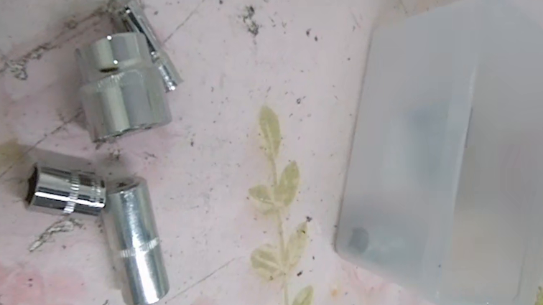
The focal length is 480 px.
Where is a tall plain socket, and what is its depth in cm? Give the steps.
Pixel: (127, 216)
Endpoints: (119, 181), (148, 304)
Size in the image = √((148 - 119)² + (304 - 181)²) = 126 px
Physical size ≈ 4.8 cm
Depth = focal length · physical size / size in the image = 480 · 4.8 / 126 = 18.3 cm
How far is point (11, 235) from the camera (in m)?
0.179
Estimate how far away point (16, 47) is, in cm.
17.5
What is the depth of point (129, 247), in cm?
18.9
